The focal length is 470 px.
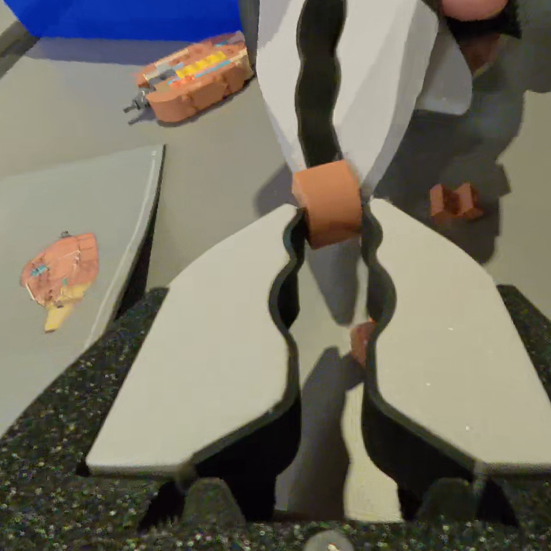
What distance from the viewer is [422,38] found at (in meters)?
0.12

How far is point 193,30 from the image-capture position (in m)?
0.34

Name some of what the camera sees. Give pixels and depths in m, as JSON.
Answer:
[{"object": "loose brown brick", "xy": [454, 204], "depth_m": 0.206}, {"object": "small orange brick", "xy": [328, 207], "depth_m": 0.125}, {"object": "part-built orange model", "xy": [197, 77], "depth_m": 0.287}]

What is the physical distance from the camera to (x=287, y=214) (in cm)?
11.9

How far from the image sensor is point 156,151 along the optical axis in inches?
11.07

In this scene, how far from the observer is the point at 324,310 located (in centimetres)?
19.9
